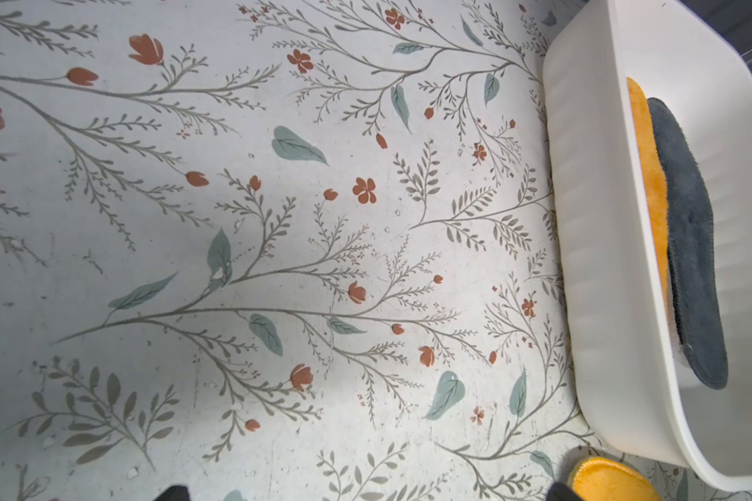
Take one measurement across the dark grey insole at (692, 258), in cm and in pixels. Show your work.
Physical size: about 24.0 cm
Edges: (675, 120), (708, 386)
Apparent size = sqrt((708 - 675)^2 + (386 - 120)^2) = 268 px
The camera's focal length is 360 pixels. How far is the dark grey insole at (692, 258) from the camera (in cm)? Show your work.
Distance = focal length * physical size / apparent size = 360 * 24.0 / 268 = 32.2 cm
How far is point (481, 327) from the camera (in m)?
0.238
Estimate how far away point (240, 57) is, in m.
0.199
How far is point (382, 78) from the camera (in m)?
0.241
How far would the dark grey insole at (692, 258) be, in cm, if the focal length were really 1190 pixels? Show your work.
Distance = focal length * physical size / apparent size = 1190 * 24.0 / 268 = 106.6 cm
